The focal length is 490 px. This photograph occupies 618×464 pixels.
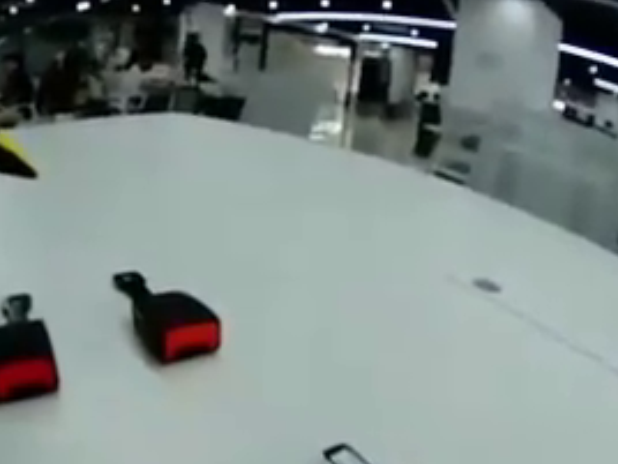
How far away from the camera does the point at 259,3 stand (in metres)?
6.086

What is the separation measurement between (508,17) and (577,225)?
4234 mm

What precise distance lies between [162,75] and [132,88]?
0.417m

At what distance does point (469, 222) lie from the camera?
0.899 metres

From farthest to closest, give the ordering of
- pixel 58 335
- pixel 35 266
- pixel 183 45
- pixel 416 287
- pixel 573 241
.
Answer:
pixel 183 45 > pixel 573 241 > pixel 416 287 > pixel 35 266 > pixel 58 335

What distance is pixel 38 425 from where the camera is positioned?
24.6cm

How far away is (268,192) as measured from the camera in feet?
2.753

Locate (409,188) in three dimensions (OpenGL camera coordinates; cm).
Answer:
(22.3, 10.2, -107.4)

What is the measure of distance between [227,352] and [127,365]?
7.7 cm

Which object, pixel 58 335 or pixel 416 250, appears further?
pixel 416 250

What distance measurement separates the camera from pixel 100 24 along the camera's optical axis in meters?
5.365

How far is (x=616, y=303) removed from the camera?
0.685 metres

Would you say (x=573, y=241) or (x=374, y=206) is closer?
(x=374, y=206)

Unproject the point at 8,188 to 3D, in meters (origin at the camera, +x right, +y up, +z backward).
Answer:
(-0.496, 0.099, -0.718)

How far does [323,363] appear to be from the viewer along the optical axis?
1.219ft

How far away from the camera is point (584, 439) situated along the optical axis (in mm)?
337

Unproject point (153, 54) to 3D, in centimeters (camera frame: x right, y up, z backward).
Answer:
(-181.2, 233.0, -572.3)

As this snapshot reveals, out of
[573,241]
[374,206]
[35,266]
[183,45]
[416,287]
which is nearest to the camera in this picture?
[35,266]

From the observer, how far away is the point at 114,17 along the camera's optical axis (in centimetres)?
540.4

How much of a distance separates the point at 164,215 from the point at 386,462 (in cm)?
47.2

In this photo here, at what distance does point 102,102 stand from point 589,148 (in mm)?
4993

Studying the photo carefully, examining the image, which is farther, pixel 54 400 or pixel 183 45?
pixel 183 45

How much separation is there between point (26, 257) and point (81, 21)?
19.398 feet
